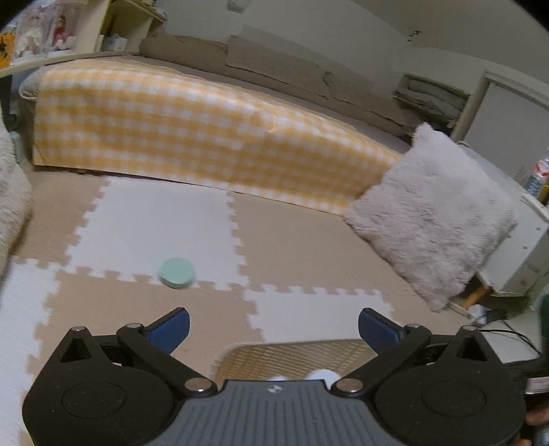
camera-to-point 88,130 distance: 39.0cm
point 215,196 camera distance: 55.0cm
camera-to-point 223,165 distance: 53.7cm
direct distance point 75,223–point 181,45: 139.2cm
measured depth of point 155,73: 38.9cm
